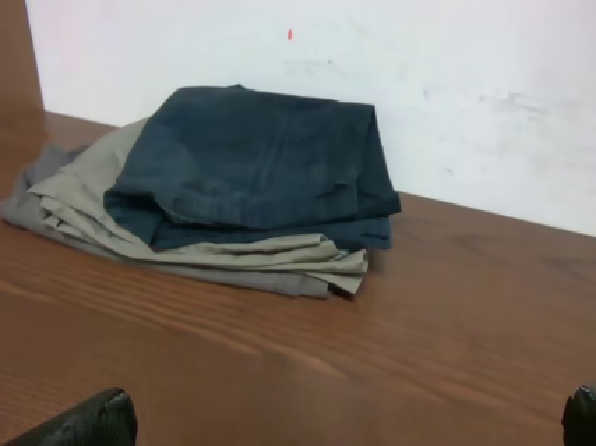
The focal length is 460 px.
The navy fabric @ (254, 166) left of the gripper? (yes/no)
yes
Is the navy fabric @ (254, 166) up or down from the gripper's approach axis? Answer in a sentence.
The gripper should go down.
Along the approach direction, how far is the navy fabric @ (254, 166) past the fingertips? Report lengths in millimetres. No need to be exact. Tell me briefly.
348mm.
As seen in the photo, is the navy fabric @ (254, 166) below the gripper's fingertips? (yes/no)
No.
